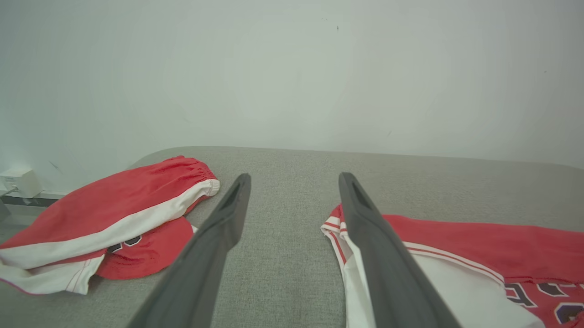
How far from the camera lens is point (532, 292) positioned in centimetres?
20.0

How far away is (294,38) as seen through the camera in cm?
50.8

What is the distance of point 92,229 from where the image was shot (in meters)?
0.21

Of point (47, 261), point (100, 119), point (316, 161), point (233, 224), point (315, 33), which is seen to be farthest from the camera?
point (100, 119)

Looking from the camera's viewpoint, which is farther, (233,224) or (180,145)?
(180,145)

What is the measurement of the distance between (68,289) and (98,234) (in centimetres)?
5.2

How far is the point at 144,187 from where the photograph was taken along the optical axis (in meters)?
0.28

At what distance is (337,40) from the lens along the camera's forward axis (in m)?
0.51

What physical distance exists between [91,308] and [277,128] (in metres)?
0.51

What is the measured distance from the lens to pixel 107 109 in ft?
1.92

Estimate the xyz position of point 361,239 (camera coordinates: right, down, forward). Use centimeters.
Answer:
(2.6, 2.5, 8.3)

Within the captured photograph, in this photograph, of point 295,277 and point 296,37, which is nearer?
point 295,277

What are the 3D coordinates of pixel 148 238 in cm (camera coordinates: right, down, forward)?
(-15.1, 6.9, 22.9)

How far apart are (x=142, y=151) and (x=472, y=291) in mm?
774

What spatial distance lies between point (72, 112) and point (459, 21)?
1.02 meters

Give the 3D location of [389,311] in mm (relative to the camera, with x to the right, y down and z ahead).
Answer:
(28, 39, 61)

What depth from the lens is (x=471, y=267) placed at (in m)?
0.21

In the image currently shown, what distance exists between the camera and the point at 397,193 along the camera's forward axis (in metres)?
0.33

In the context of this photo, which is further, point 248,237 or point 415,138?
point 415,138

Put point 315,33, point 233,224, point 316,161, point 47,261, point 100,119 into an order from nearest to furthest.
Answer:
point 233,224, point 47,261, point 316,161, point 315,33, point 100,119

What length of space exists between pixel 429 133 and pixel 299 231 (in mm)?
548

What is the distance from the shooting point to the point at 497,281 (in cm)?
20.0

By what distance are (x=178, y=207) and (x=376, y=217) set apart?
24.4 cm
